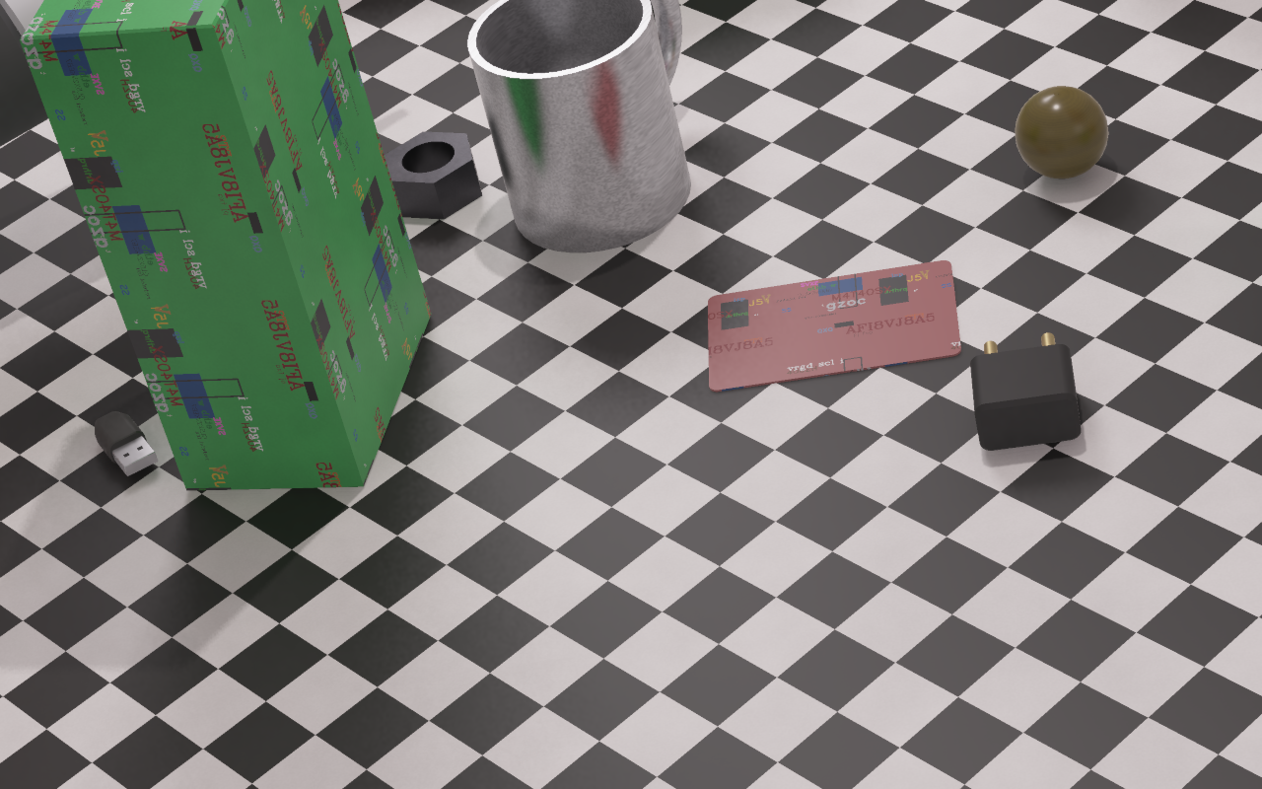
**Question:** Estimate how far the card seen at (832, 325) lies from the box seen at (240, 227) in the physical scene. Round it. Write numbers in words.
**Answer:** Twenty-one centimetres

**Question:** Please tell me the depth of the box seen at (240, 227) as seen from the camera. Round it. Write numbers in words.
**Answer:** One hundred two centimetres

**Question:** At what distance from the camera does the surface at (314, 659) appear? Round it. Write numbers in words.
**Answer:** One hundred two centimetres

